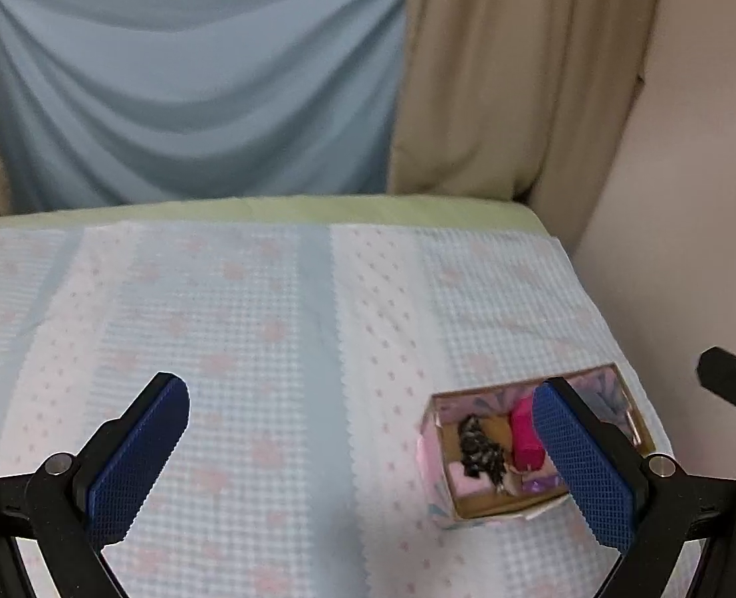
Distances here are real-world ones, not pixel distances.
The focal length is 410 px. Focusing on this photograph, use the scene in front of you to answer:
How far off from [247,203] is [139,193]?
44.6 cm

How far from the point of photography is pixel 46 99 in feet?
2.527

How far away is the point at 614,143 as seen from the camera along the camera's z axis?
831mm

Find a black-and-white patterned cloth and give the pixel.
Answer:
[482, 450]

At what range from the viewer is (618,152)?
84.4 centimetres

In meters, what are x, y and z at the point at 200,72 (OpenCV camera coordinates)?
(-0.424, -0.565, 0.855)

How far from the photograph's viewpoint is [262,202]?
921mm

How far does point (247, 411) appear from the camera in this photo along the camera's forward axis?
1.885 feet

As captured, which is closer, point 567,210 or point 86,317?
point 86,317

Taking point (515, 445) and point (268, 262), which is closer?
point (515, 445)

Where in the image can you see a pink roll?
[525,434]

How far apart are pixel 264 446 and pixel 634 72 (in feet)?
3.494

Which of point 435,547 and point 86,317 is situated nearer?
point 435,547

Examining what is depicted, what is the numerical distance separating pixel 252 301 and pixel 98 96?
75.6 centimetres

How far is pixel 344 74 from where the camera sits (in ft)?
3.076

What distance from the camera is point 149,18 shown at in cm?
71.2

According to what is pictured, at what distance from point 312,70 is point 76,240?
2.352ft

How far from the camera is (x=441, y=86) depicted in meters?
0.782

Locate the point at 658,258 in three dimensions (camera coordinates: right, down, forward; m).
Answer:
(0.659, -0.077, 0.756)
